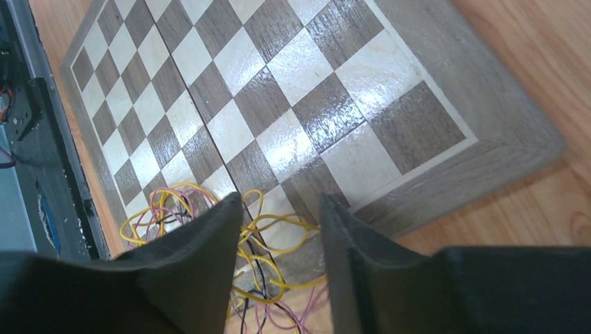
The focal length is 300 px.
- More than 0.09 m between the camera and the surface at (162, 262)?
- No
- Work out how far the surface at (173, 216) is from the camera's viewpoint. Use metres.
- Around 0.218 m
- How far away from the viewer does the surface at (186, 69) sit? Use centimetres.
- Around 20.4 cm
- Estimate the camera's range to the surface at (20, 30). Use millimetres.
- Around 400 mm
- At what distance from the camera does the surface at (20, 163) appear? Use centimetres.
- Around 41.2 cm
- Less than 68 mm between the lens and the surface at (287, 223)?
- No
